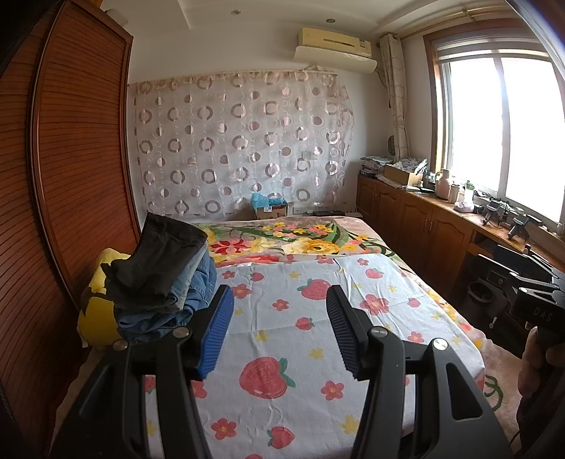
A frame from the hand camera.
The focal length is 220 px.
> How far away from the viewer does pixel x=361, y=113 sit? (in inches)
That's 77 inches.
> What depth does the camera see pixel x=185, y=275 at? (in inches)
13 inches.
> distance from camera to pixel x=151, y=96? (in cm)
150 centimeters or so.
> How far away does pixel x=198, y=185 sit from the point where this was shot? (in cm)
I'd estimate 198 centimeters.
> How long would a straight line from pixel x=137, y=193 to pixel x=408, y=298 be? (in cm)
Straight line: 235 centimeters.
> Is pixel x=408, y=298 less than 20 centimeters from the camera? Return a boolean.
False
